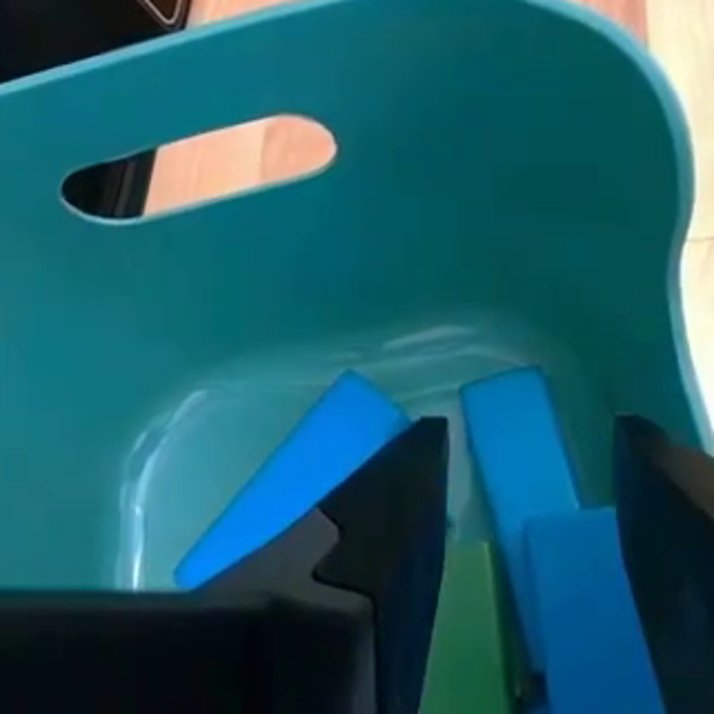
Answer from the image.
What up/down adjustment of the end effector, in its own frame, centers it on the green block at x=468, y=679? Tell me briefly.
A correction of 3.2 inches down.
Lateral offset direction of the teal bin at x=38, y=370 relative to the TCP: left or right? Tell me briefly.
Looks like left.
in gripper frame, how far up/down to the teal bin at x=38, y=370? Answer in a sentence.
It's 0.9 inches down in the gripper's frame.
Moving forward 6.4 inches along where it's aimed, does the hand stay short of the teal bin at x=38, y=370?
no
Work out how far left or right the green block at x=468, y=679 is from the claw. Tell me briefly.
Something like 0.3 inches to the left.
